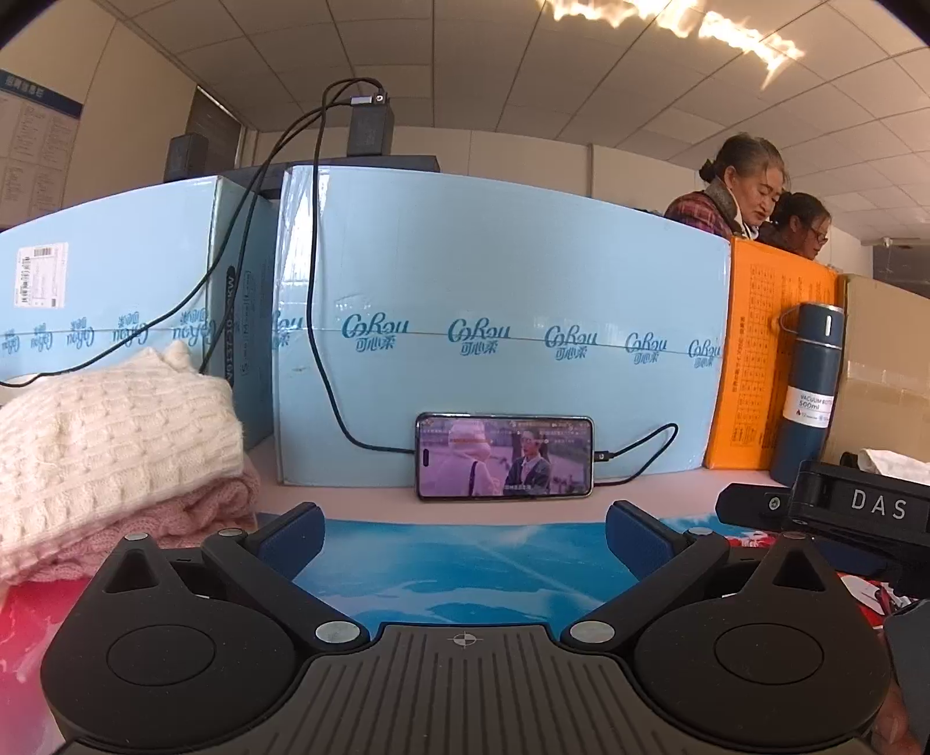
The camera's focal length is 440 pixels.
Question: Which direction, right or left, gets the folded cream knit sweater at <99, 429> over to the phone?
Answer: right

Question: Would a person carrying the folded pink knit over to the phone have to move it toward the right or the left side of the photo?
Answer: right

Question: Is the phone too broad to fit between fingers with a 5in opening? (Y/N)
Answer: N.

